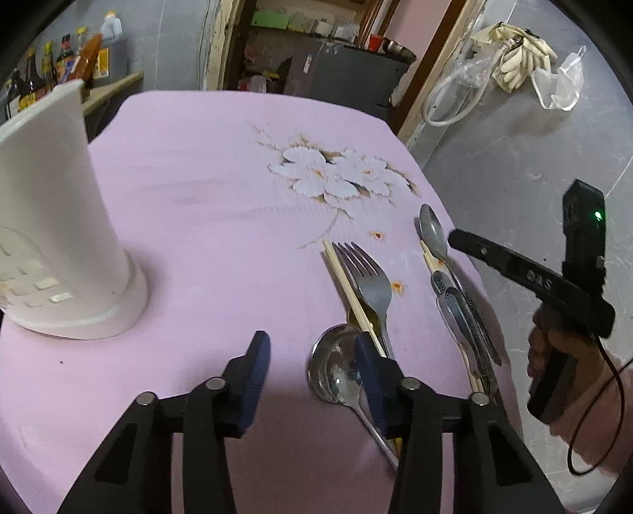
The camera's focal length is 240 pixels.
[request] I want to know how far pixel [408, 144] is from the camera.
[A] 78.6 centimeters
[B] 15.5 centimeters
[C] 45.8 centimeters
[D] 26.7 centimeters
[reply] A
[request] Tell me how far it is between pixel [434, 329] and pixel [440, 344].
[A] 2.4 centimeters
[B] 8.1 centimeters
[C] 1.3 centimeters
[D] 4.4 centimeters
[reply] C
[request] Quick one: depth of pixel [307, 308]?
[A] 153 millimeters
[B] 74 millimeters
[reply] A
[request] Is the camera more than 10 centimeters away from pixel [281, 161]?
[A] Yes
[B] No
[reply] A
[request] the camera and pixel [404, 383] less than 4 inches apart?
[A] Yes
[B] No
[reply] A
